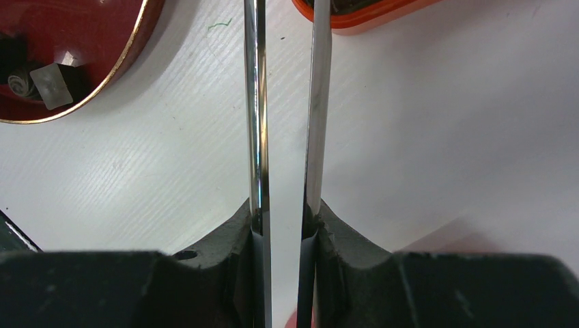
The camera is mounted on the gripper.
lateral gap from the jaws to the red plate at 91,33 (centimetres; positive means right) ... -13.3
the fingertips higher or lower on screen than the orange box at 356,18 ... lower
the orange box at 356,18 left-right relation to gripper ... right
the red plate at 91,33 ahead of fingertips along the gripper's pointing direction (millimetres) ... 114
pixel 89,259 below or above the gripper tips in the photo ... below
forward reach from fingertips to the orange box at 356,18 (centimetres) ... 7.1
